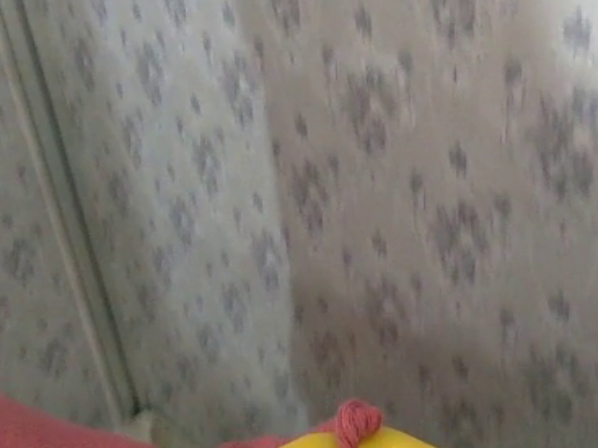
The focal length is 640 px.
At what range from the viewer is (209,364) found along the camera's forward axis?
0.64 meters

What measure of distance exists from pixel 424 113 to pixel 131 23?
0.28m

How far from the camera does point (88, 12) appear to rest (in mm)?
551

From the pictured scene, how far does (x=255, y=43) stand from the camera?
1.322ft

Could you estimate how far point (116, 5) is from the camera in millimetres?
512

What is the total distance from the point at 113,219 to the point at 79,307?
14.4 cm

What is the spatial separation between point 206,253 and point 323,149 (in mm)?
201

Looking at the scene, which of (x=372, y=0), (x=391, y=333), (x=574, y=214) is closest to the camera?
(x=574, y=214)

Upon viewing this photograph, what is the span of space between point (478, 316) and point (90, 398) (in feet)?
1.96

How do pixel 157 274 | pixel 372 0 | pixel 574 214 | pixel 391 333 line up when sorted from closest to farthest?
pixel 574 214 → pixel 372 0 → pixel 391 333 → pixel 157 274

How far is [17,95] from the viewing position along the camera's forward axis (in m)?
0.65

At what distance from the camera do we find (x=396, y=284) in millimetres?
387

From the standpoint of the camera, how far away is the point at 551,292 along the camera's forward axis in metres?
0.30

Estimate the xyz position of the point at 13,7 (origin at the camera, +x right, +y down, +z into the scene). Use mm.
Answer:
(-269, -205, 617)

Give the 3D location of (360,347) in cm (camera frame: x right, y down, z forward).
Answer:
(4.3, 8.6, 43.8)

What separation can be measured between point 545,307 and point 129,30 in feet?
1.24

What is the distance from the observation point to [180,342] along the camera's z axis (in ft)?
2.20

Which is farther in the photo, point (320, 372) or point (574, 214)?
point (320, 372)

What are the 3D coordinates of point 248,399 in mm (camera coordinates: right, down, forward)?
(-47, 165, 602)

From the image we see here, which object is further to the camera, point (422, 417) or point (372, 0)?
point (422, 417)

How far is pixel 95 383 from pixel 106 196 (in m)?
0.26

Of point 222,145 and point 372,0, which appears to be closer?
point 372,0

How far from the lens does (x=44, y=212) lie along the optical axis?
0.70m
